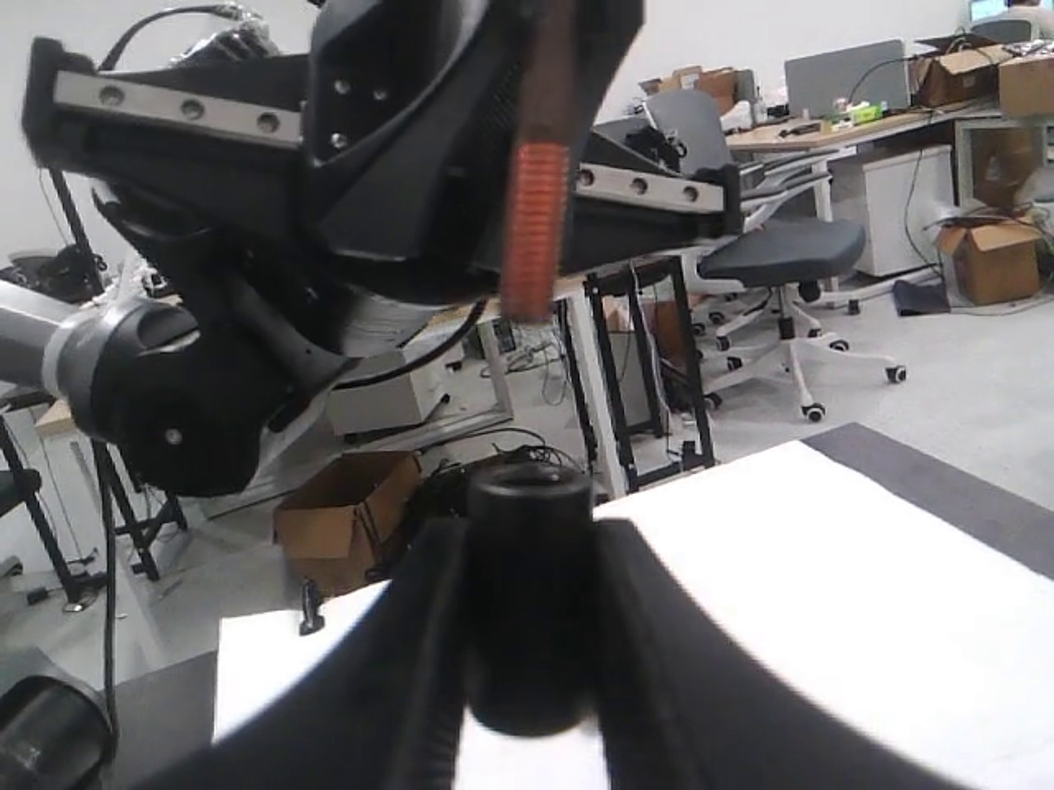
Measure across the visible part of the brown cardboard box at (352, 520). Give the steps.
Real span ≈ 43.7 cm
Edges: (293, 565), (419, 470)
Span in the image = √((419 - 293)² + (565 - 470)²) = 158 px
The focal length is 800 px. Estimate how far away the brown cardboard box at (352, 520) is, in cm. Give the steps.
Depth = focal length · real span / span in the image = 800 · 43.7 / 158 = 221.3 cm
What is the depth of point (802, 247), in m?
2.66
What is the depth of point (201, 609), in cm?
239.0
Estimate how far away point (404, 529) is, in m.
2.25
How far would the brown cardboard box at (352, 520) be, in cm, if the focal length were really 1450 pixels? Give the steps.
Depth = focal length · real span / span in the image = 1450 · 43.7 / 158 = 401.0 cm
